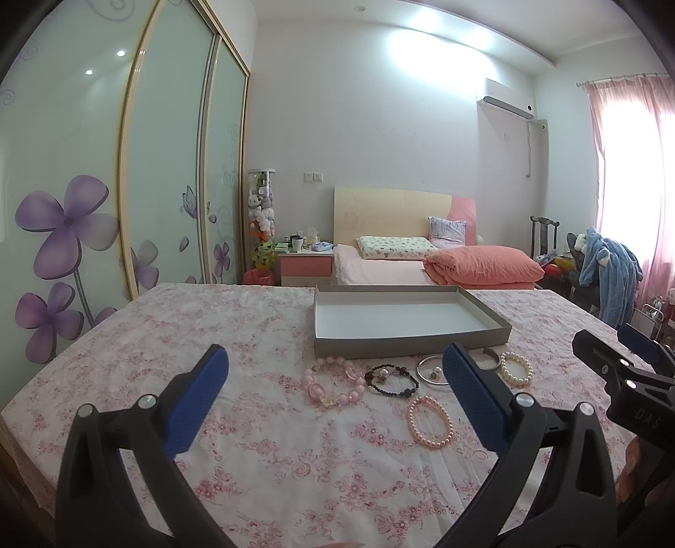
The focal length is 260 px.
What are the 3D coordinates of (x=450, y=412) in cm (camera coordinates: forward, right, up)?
(24.0, 12.8, -15.4)

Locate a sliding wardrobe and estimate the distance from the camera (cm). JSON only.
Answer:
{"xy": [126, 190], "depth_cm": 75.6}

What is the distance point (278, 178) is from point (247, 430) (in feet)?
7.805

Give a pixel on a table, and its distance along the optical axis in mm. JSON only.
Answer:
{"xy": [168, 337], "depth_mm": 357}

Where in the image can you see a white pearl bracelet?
[515, 369]

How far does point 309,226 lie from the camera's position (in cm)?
229.3

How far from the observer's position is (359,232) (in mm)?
2400

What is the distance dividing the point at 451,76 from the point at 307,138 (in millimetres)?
1792

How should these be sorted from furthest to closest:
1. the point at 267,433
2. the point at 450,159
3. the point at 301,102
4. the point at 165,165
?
the point at 450,159 → the point at 301,102 → the point at 165,165 → the point at 267,433

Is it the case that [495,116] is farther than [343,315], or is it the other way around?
[495,116]

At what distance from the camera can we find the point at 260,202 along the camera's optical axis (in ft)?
7.023

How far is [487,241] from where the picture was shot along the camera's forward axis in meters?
2.568

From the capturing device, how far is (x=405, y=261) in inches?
80.03

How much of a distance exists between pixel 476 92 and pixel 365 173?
172.2cm

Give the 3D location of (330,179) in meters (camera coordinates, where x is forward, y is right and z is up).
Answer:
(2.326, -0.053, 0.896)

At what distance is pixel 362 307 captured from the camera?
508 millimetres

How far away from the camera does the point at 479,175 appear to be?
236.5cm

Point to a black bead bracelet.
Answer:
(391,380)

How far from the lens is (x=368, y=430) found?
0.742 ft

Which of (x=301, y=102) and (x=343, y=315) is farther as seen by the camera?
(x=301, y=102)

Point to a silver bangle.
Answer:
[430,371]

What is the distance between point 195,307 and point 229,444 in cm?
34.9

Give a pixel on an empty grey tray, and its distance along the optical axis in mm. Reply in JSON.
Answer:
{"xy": [405, 347], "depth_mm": 344}
